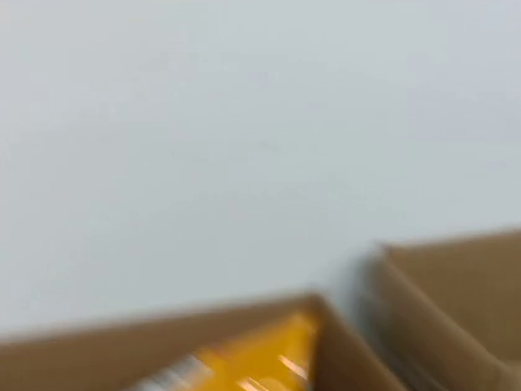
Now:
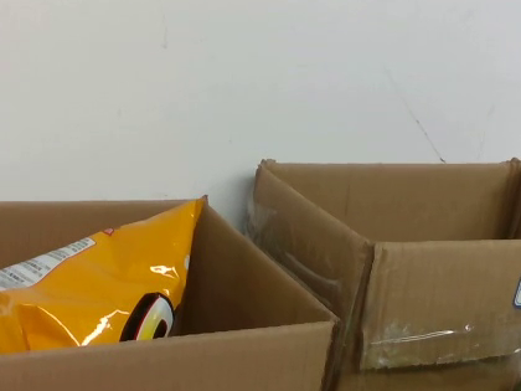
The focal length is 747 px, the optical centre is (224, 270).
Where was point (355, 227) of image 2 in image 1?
[478, 297]
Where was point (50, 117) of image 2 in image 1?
[148, 230]
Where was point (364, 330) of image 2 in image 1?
out of view
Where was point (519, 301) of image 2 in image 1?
out of view
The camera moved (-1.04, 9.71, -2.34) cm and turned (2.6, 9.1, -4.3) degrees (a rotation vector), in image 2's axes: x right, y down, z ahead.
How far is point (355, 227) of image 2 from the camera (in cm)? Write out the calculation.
Match in image 1: (478, 297)
Lens distortion: small
Without the rotation = (478, 297) rotated by (-2.6, -9.1, 4.3) degrees = (348, 343)
Shift in y = 343 - 227 = 116 px
Pixels from centre = 343 - 270 = 73 px
Depth = (focal length * move down - pixels from centre * move ahead) / shift = (747 * 9.71 - 73 * (-2.34)) / 116 = (7253.37 - (-170.82)) / 116 = 7424.19 / 116 = 64.0 cm
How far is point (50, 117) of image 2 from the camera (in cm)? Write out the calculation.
Match in image 1: (148, 230)
Lens distortion: small
Without the rotation = (148, 230) rotated by (-2.6, -9.1, 4.3) degrees = (27, 253)
Shift in y = 253 - 117 = 136 px
Pixels from centre = 253 - 270 = -17 px
Depth = (focal length * move down - pixels from centre * move ahead) / shift = (747 * 9.71 - (-17) * (-2.34)) / 136 = (7253.37 - 39.78) / 136 = 7213.59 / 136 = 53.0 cm
